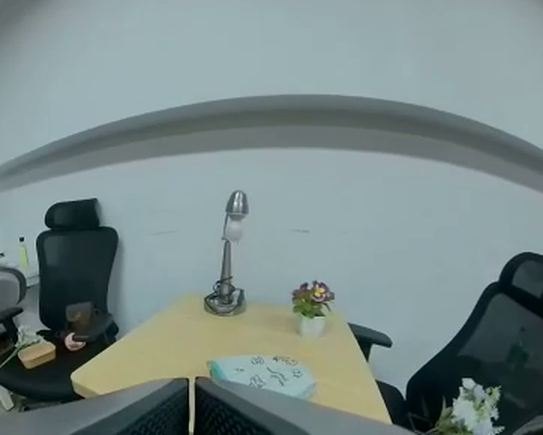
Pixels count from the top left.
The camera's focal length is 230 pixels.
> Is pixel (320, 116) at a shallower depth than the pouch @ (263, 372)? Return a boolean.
False
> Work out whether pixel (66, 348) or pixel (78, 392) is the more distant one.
Pixel (66, 348) is farther.
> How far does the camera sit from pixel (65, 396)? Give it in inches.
Depth: 16.5 inches.
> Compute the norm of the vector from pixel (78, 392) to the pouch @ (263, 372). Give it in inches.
I get 14.4 inches.
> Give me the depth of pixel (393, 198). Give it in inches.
Its depth is about 39.6 inches.
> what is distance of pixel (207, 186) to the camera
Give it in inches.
It's 39.6 inches away.
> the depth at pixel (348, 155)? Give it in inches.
I'd estimate 39.6 inches.
